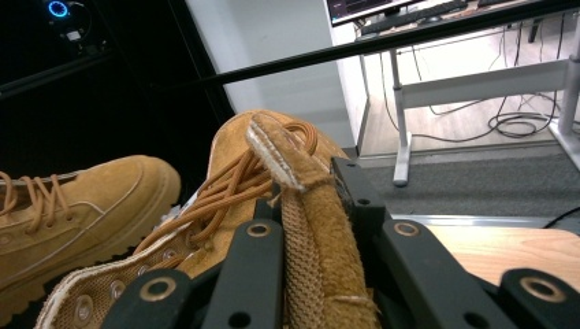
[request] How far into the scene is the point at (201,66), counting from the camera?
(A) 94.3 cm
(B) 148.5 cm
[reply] B
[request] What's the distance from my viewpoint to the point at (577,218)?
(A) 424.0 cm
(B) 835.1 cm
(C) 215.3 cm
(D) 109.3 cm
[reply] D
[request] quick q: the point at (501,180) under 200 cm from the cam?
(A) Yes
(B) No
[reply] A
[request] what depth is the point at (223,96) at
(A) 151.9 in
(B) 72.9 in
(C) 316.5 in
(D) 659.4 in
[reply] B
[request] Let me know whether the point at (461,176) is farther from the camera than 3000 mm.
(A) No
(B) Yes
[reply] A
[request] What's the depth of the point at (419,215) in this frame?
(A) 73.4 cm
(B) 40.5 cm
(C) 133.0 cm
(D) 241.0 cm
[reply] C
